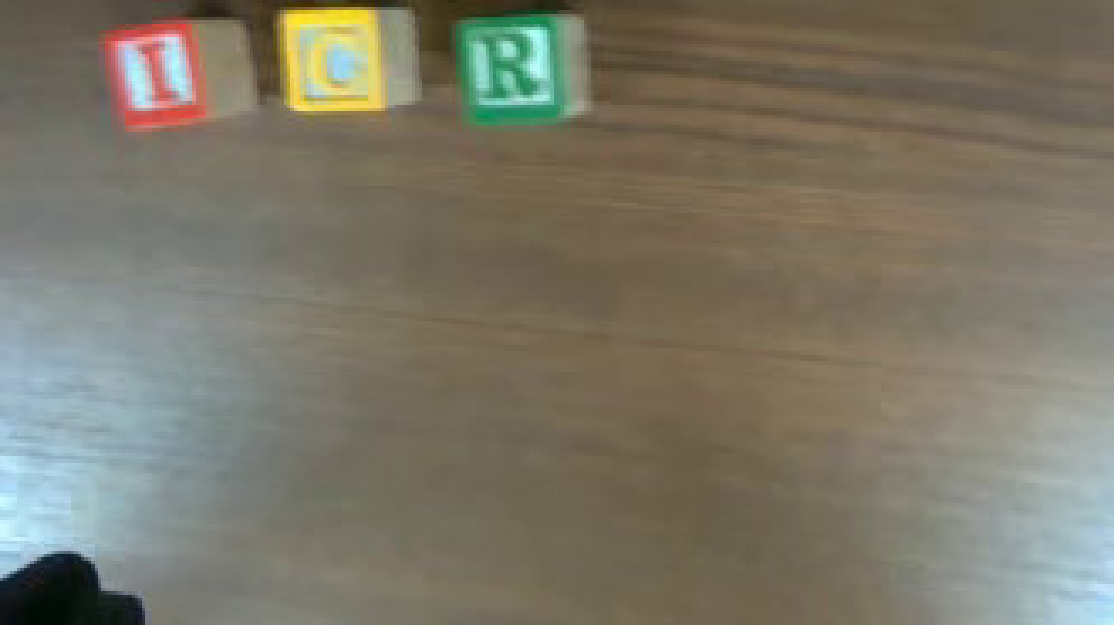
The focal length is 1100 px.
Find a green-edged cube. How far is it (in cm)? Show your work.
Position in the image: (518, 52)
Edge pixels: (520, 19), (527, 123)
Size in pixels = sqrt((527 - 520)^2 + (123 - 19)^2) = 104 px
True size ≈ 3.0 cm
Distance from the camera = focal length * true size / size in pixels = 1100 * 3.0 / 104 = 31.7 cm
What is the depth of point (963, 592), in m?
0.358
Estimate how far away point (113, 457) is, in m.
0.402
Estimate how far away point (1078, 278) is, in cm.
33.2
